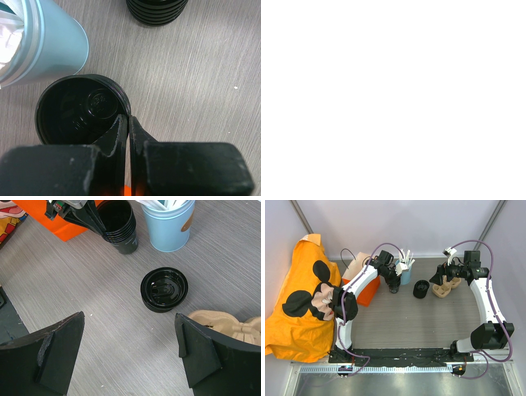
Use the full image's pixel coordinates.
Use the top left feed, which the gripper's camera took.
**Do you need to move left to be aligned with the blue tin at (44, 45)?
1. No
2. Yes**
2.

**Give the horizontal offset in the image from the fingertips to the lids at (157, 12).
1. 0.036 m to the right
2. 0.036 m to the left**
1.

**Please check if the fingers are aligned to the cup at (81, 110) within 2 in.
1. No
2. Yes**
1.

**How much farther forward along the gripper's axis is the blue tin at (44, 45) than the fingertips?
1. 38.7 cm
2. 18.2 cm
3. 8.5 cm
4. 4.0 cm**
4.

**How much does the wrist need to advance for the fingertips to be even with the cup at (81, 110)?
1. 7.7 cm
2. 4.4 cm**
2.

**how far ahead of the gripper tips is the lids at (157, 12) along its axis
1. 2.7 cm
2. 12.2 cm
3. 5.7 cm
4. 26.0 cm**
2.

